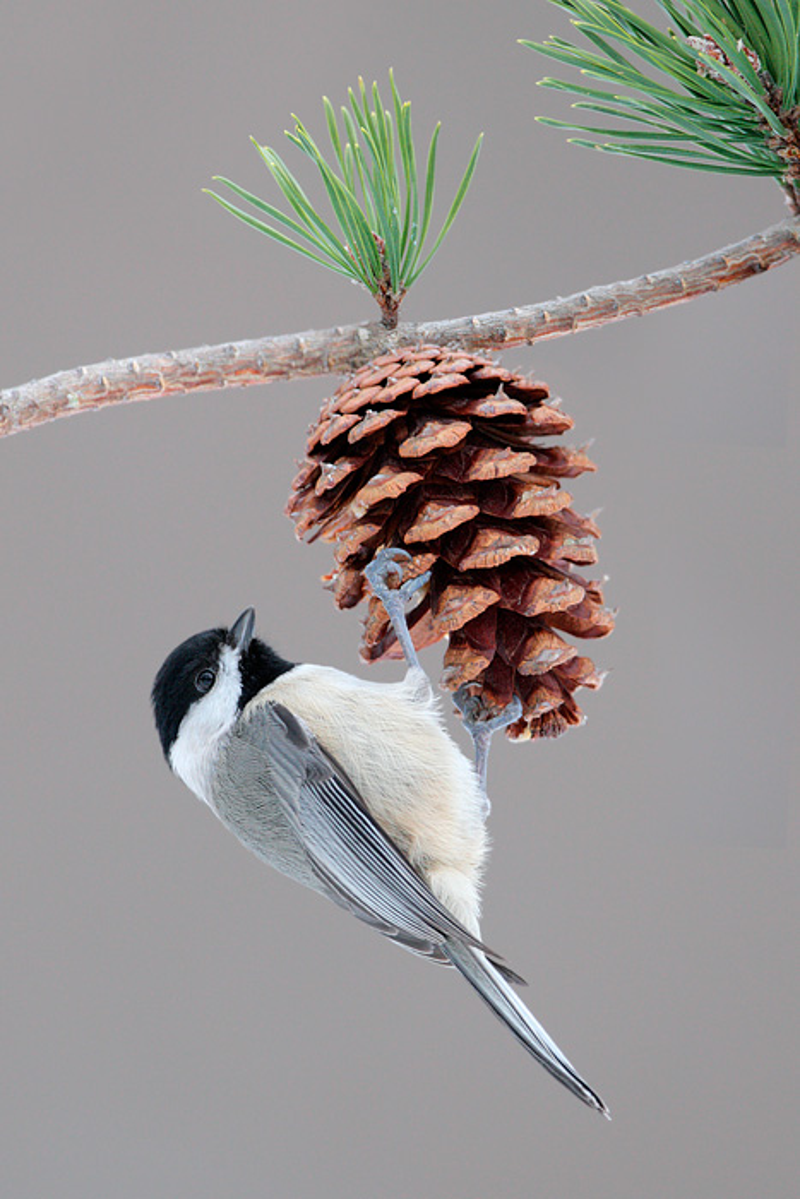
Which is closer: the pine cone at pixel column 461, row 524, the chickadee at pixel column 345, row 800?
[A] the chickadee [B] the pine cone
B
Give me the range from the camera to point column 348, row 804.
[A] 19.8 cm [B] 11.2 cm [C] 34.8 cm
C
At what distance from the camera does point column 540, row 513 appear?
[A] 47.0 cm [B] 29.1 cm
B
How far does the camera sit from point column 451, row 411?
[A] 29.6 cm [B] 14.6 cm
A
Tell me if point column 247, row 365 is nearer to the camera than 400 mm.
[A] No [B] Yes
B
